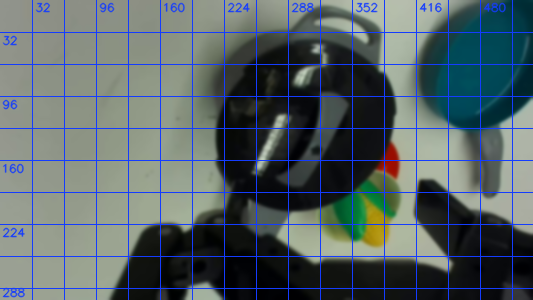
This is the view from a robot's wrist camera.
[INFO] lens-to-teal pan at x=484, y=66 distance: 11.4 inches
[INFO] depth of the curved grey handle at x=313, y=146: 7.0 inches
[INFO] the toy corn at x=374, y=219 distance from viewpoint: 10.6 inches
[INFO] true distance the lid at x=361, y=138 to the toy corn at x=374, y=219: 4.2 inches
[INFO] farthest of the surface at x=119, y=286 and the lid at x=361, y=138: the lid at x=361, y=138
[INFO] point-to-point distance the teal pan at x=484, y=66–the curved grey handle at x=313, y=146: 8.8 inches
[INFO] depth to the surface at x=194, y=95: 9.9 inches
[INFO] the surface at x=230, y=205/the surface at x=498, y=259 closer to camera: the surface at x=498, y=259
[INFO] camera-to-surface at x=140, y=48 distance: 9.0 inches
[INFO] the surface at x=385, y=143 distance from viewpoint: 7.9 inches
